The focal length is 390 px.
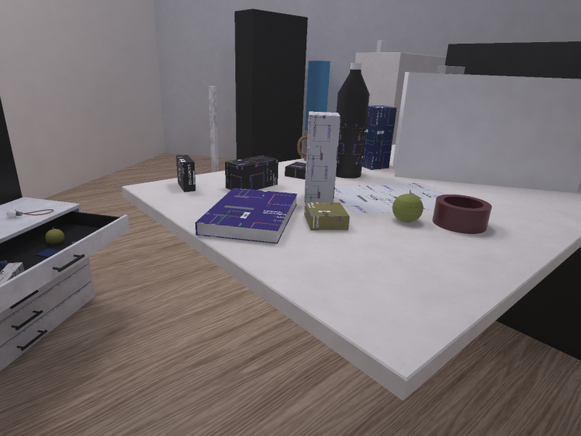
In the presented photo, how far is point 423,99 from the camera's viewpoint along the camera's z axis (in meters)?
1.074

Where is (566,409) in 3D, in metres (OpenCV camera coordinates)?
(0.973, 0.676, 1.370)

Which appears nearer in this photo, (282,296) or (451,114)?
(282,296)

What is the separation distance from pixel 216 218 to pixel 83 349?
1210 mm

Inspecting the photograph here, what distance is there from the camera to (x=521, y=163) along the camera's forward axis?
1074 millimetres

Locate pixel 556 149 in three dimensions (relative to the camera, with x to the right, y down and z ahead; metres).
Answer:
(0.716, -0.185, 1.044)

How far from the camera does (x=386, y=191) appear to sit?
101.5 centimetres

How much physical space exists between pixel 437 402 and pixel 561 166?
88.3 cm

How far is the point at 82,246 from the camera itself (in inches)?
56.41

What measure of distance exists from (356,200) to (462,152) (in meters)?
0.396

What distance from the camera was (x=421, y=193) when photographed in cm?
100.8

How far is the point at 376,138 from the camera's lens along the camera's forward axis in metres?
1.198

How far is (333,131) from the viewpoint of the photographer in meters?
0.845

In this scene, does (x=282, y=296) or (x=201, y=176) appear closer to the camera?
(x=282, y=296)

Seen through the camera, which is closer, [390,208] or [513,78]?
[390,208]

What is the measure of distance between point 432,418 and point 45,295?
5.097 feet

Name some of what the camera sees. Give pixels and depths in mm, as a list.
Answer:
- box (251, 173): 954 mm

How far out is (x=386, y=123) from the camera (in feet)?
3.923
